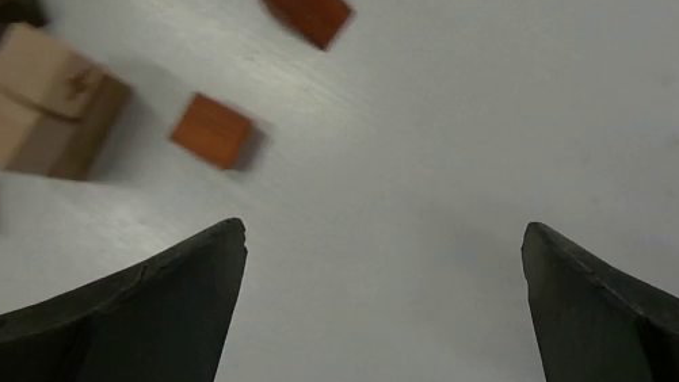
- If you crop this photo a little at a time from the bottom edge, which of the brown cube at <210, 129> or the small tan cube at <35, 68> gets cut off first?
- The brown cube
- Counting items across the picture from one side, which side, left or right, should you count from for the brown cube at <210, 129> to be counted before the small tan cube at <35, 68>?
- Right
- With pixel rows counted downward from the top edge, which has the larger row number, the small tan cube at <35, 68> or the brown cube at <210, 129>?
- The brown cube
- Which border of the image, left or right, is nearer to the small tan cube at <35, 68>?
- Left
